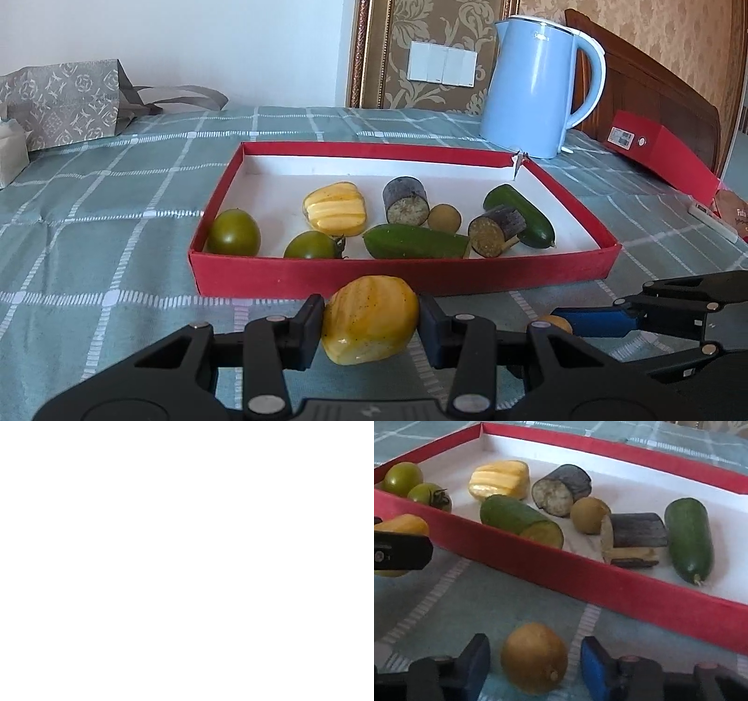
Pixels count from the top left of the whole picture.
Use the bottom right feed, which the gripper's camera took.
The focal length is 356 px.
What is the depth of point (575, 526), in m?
0.25
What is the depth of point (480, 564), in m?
0.23
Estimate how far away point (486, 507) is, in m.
0.24
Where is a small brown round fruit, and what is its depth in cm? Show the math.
Location: (534, 663)
Edge pixels: (505, 639), (564, 677)
Apparent span = √((564 − 505)² + (677 − 639)²) = 70 px
True span ≈ 2.7 cm
Distance from the camera = focal length × true span / apparent span = 356 × 2.7 / 70 = 13.7 cm
